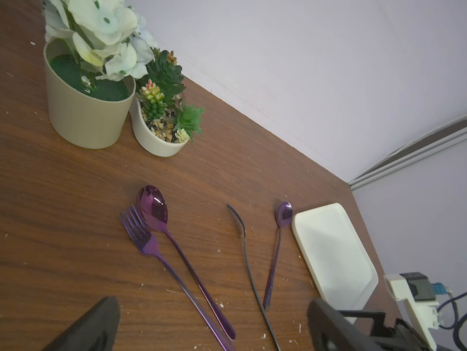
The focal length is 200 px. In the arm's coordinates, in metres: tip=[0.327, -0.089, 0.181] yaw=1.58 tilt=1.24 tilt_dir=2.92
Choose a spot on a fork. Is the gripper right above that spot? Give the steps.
Fork: pixel (144, 239)
Where the gripper would land: (123, 334)
Offset right in the image: about -0.002 m
Offset up in the image: about 0.091 m
Image right, in the arm's axes = (cos(yaw), sin(yaw)) = (cos(1.58), sin(1.58)) = (-0.009, 1.000)
Image up, in the arm's axes = (-sin(yaw), cos(yaw)) = (-1.000, -0.009)
Move = offset right * image right + offset up * image up = -0.002 * (-0.009, 1.000) + 0.091 * (-1.000, -0.009) = (-0.091, -0.003) m
Target = tip + move = (0.327, -0.089) + (-0.091, -0.003) = (0.236, -0.092) m
Distance to move = sqrt((-0.091)^2 + (-0.003)^2) = 0.091 m
Lined up (within 0.02 m)? 0.091 >= 0.02, so no
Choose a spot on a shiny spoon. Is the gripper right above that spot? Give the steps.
Shiny spoon: pixel (284, 216)
Where the gripper would land: (123, 334)
Offset right in the image: about 0.271 m
Offset up in the image: about 0.208 m
Image right, in the arm's axes = (cos(yaw), sin(yaw)) = (cos(1.58), sin(1.58)) = (-0.009, 1.000)
Image up, in the arm's axes = (-sin(yaw), cos(yaw)) = (-1.000, -0.009)
Move = offset right * image right + offset up * image up = 0.271 * (-0.009, 1.000) + 0.208 * (-1.000, -0.009) = (-0.210, 0.269) m
Target = tip + move = (0.327, -0.089) + (-0.210, 0.269) = (0.117, 0.180) m
Distance to move = sqrt((-0.210)^2 + 0.269^2) = 0.341 m
Lined up (within 0.02 m)? 0.341 >= 0.02, so no
